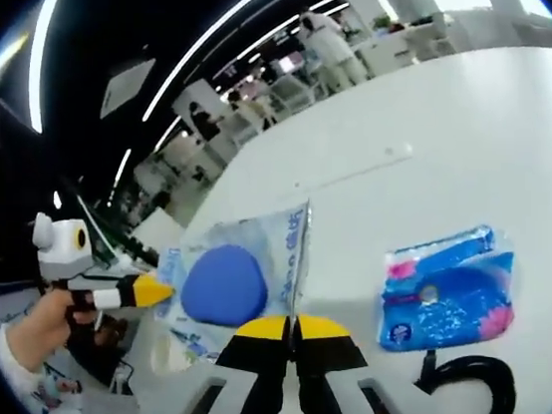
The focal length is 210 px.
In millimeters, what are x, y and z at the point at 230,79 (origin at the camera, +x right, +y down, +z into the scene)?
(-779, -2121, 2996)

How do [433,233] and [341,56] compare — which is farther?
[341,56]

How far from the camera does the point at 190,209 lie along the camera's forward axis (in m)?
4.055

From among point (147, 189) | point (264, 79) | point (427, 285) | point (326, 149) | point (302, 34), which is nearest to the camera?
point (427, 285)

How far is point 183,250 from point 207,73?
565.4cm

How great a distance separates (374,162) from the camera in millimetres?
334

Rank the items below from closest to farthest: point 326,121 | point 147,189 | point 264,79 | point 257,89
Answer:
point 326,121 < point 264,79 < point 257,89 < point 147,189

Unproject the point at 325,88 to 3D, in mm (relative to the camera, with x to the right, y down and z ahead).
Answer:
(637, -1601, 2460)

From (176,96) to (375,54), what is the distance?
4554 millimetres

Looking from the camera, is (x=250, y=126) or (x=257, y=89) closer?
(x=250, y=126)

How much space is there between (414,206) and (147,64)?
140.63 inches

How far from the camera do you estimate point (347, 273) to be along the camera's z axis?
0.751ft

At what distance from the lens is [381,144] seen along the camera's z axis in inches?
14.04

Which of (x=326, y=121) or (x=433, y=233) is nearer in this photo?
(x=433, y=233)

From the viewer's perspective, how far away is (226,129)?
110.76 inches

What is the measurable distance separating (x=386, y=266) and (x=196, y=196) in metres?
4.696

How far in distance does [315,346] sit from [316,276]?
192 mm

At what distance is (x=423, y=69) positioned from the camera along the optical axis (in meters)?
0.478

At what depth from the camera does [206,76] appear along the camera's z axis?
14.582 ft

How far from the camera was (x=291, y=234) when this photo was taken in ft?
0.487

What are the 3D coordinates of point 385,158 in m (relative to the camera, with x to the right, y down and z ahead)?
(0.187, -0.086, 0.324)

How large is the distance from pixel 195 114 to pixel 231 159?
1.031m

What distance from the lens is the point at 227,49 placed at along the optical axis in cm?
408.0
